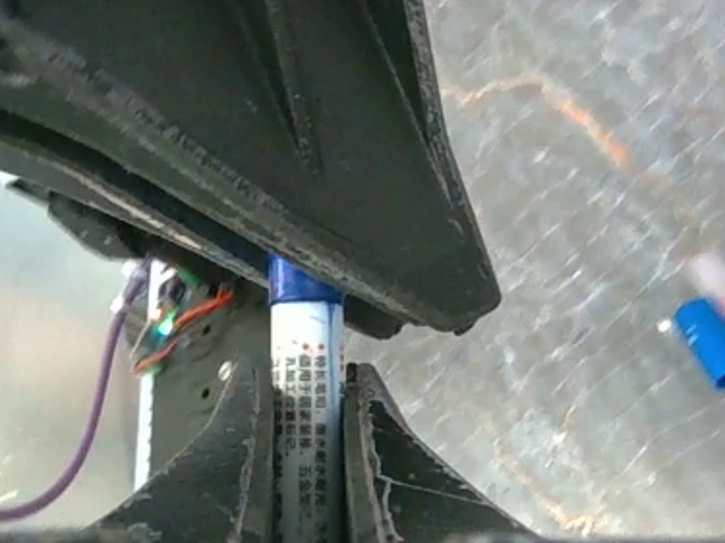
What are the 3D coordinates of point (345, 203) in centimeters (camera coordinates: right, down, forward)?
(-0.3, -1.0, 11.9)

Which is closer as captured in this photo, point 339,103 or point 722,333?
point 339,103

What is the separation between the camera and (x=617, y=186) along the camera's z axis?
1.125 feet

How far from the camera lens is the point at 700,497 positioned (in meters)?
0.276

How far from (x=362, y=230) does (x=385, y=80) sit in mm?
25

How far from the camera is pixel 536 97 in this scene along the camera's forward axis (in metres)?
0.387

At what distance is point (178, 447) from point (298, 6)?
0.344 meters

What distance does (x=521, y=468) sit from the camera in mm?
318

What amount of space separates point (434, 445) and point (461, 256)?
0.757 ft

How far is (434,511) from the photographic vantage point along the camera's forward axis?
0.270 feet

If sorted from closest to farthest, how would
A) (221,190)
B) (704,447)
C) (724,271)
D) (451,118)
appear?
1. (221,190)
2. (704,447)
3. (724,271)
4. (451,118)

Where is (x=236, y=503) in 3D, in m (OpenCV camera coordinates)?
(-0.013, 0.024, 0.084)

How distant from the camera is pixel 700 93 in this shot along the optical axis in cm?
33.7

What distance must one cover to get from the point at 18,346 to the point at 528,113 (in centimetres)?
39.1

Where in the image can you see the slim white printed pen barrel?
(306, 457)

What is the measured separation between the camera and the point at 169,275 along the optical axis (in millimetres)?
492

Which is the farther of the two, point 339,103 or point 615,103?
point 615,103

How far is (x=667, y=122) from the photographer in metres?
0.341
